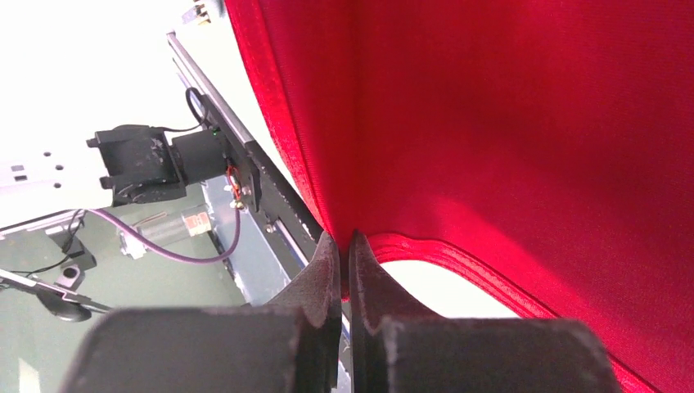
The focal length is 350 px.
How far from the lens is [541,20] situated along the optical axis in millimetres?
100

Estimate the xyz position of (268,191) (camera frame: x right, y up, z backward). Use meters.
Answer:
(-0.092, 0.006, -0.396)

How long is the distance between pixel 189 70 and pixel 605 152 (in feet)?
1.92

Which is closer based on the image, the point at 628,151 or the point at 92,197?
the point at 628,151

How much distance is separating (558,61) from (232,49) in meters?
0.32

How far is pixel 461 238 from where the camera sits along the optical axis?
0.527ft

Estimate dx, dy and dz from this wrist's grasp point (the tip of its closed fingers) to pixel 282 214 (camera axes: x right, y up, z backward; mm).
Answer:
(-70, -2, -228)

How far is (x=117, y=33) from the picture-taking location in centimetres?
58.3

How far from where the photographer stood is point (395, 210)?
0.16m

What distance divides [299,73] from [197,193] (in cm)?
84.5

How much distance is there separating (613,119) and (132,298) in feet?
3.71

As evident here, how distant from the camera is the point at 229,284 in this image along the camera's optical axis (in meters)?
1.03

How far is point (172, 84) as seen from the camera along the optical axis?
685 mm

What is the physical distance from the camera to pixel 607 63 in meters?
0.09

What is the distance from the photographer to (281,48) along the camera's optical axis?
0.10 meters

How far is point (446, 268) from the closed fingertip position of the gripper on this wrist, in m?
0.06

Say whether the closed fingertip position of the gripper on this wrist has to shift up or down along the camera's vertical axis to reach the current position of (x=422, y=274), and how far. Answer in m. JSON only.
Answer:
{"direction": "down", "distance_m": 0.025}

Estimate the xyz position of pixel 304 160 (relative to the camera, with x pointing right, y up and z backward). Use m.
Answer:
(-0.015, 0.012, -0.118)

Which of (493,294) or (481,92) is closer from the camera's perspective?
(481,92)

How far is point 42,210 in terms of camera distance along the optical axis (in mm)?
342

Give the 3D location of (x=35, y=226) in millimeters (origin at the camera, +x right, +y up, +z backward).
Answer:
(-619, -58, -687)

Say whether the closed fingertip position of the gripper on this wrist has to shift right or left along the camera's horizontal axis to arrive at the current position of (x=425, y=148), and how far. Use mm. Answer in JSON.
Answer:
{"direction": "right", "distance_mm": 33}

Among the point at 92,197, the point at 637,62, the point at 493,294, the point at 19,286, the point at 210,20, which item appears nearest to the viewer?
the point at 637,62

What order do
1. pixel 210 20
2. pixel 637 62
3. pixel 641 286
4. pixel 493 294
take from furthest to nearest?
1. pixel 210 20
2. pixel 493 294
3. pixel 641 286
4. pixel 637 62

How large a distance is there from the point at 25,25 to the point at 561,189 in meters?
0.72

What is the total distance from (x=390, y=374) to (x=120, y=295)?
3.678ft
